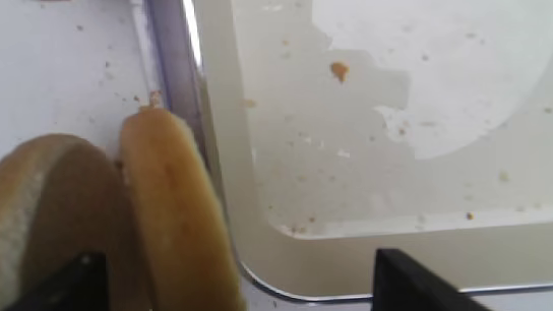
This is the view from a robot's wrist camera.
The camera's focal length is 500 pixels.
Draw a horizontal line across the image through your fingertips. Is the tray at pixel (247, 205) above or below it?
above
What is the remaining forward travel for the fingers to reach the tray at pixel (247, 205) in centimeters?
5.8 centimeters
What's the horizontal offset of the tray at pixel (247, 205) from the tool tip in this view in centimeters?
right: 0.3 centimeters
